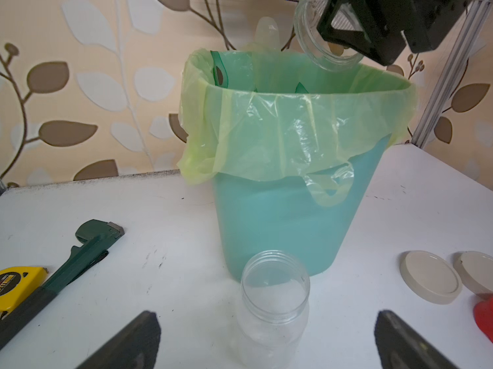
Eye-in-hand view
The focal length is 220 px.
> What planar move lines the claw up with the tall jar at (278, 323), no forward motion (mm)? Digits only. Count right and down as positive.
[9, 79]
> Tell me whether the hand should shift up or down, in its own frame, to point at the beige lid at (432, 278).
down
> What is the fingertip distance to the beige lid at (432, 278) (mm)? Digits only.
356
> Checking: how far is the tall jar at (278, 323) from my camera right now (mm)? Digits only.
180
